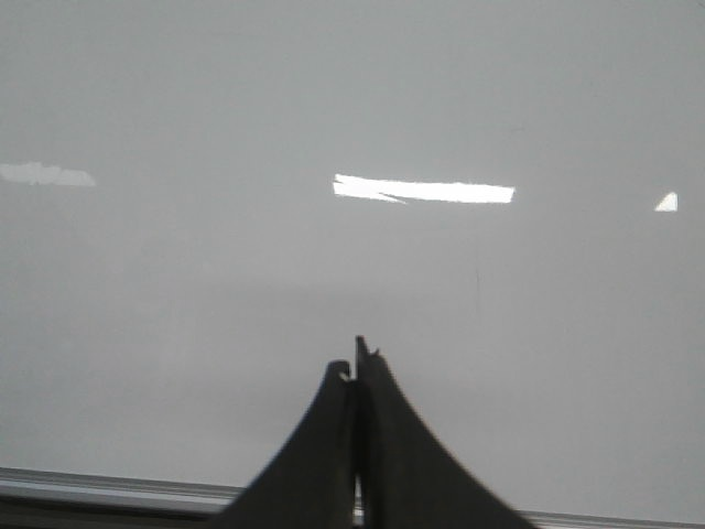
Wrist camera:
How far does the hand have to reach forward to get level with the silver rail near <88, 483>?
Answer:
Roughly 7.8 inches.
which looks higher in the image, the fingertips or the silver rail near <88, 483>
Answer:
In the image, the fingertips appear higher than the silver rail near <88, 483>.
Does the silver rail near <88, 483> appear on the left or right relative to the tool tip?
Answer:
Hmm, left.
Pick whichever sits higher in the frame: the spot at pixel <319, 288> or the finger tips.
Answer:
The spot at pixel <319, 288> is higher in the frame.
